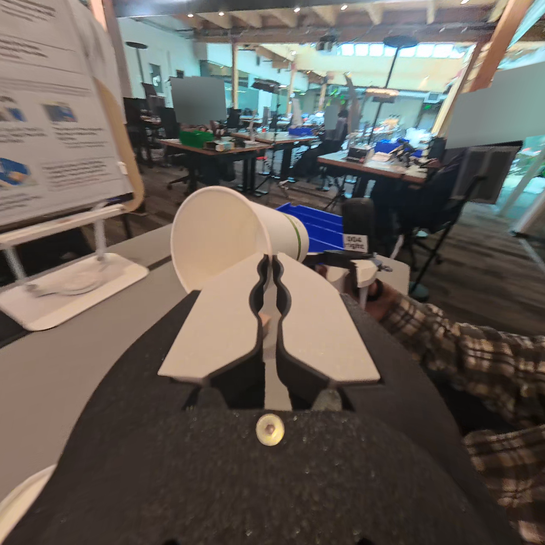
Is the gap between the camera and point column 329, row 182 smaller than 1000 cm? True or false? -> True.
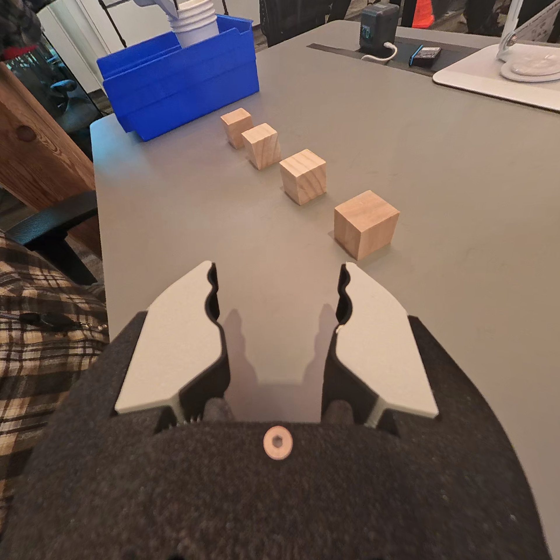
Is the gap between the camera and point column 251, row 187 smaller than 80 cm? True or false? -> True.
